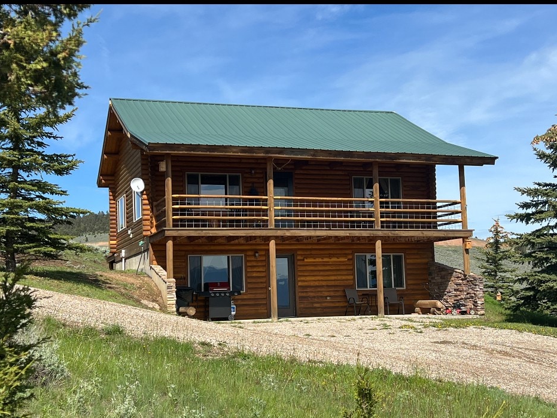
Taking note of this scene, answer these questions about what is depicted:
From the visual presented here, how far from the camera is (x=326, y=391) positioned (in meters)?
8.32

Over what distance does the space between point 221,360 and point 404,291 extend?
1473 cm

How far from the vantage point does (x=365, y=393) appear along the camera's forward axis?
5195 millimetres

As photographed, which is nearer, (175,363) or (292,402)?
(292,402)

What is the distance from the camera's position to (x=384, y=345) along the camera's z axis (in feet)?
45.6

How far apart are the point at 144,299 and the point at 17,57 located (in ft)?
42.6

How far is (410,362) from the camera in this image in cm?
1151

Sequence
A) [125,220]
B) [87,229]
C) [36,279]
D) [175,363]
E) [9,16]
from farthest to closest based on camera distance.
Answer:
[87,229], [125,220], [36,279], [175,363], [9,16]

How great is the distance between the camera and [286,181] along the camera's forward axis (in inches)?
890

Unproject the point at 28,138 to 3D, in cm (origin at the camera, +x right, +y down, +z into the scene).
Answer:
(-706, -198, 1774)

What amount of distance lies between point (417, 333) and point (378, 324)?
1939 millimetres

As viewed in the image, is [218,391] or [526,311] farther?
[526,311]

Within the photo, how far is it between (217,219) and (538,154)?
10762 mm

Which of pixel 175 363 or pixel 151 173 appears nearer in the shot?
pixel 175 363

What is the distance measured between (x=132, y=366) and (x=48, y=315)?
4.14 metres

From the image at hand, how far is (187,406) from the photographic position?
21.7ft

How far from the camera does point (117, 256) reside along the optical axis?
26.0 metres

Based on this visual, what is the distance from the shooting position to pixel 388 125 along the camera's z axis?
26.0 m

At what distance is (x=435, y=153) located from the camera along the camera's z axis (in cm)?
2141

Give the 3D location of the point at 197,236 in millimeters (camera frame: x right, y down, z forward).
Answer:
(-2477, 852, 19286)

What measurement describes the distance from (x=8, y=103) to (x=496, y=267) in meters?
27.4

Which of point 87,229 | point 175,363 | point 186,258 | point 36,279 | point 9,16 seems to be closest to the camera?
point 9,16

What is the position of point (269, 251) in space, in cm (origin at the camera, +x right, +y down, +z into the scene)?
(-29, 138, 2031)
